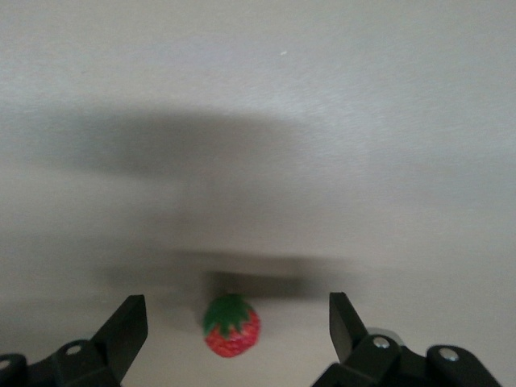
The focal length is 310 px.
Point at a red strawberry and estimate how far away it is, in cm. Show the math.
Pixel: (231, 322)
Endpoints: (212, 301), (246, 349)
Apparent size = sqrt((246 - 212)^2 + (349 - 301)^2) = 59 px
True size: about 3.2 cm
Depth = focal length * true size / apparent size = 310 * 3.2 / 59 = 16.8 cm
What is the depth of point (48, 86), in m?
0.156
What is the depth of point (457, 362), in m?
0.095
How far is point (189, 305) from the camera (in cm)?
18.2
